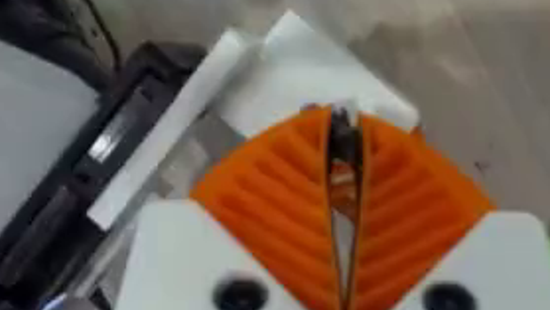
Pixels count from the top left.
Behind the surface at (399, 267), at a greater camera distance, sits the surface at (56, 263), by 11.2 cm.
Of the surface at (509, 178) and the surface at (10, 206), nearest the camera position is the surface at (10, 206).
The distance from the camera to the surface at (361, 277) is 12.8 cm.
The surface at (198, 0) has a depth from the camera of 40.9 cm.
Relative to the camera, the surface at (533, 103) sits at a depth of 36.8 cm.
